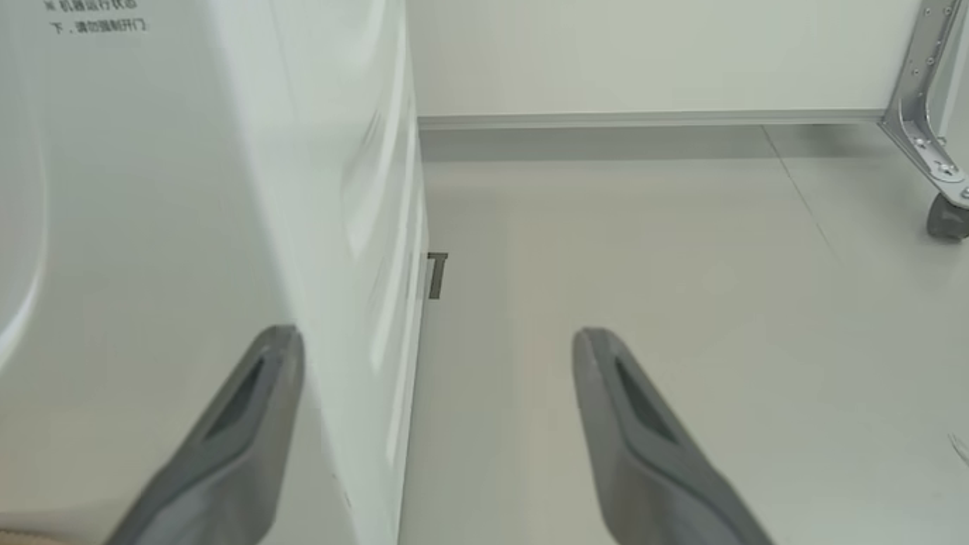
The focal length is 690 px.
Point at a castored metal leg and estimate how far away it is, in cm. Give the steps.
Position in the image: (958, 204)
Edges: (915, 20), (946, 237)
Size in pixels = sqrt((946 - 915)**2 + (237 - 20)**2) = 219 px
Physical size ~ 24.0 cm
Distance from the camera = focal length * physical size / size in pixels = 690 * 24.0 / 219 = 75.6 cm
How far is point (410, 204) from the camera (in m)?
0.598
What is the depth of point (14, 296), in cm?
28.0
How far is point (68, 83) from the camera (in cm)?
21.0
